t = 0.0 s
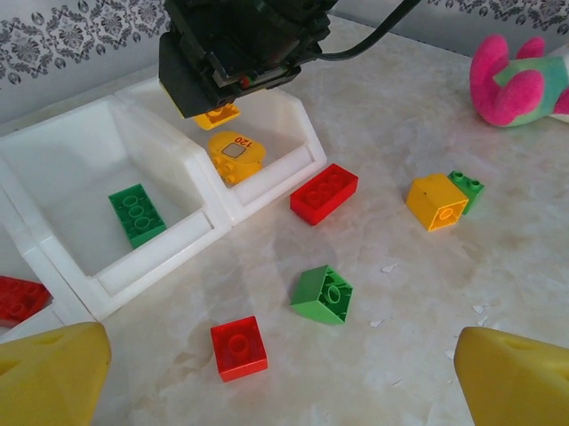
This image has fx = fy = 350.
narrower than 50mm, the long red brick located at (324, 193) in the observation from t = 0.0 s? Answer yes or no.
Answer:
Yes.
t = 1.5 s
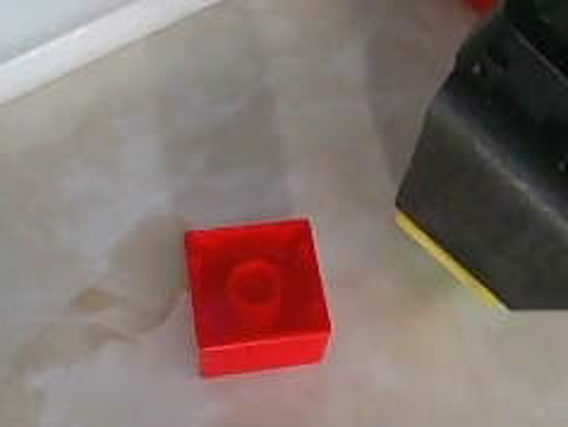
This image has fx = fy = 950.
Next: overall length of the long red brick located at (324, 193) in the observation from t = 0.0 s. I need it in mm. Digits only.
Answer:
68
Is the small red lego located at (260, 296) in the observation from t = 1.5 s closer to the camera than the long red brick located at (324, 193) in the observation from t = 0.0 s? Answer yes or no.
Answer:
Yes.
